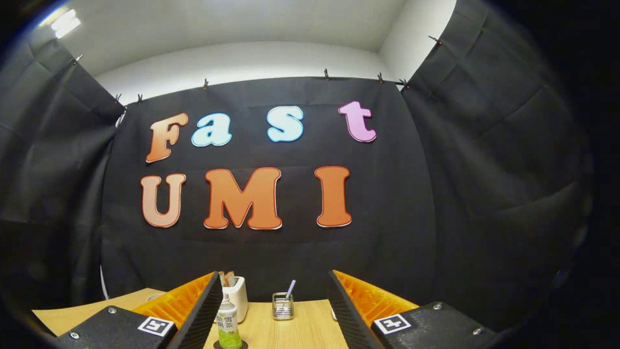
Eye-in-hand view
Question: Who's farther from the camera here, the spot at pixel (x=300, y=303) or the spot at pixel (x=128, y=121)?
Answer: spot at pixel (x=128, y=121)

Question: Who's farther from the camera here, the spot at pixel (x=215, y=119) or the spot at pixel (x=384, y=89)?
Answer: spot at pixel (x=384, y=89)

Question: Who's farther from the camera here, the spot at pixel (x=177, y=160) or the spot at pixel (x=388, y=52)?
Answer: spot at pixel (x=388, y=52)

Question: If I'm looking through this camera, how far away is the spot at pixel (x=162, y=224)? [m] Roughly is fine. Digits only.
Answer: 0.79

Question: Estimate the real-world distance between the spot at pixel (x=388, y=52) and the spot at pixel (x=384, y=89). [m] Roughly is fine. Digits only.
Answer: 1.26

Question: Taking depth into account, what's the distance between the spot at pixel (x=300, y=303) and the spot at pixel (x=162, y=224)? [m] Roughly is fine. Digits only.
Answer: 0.75

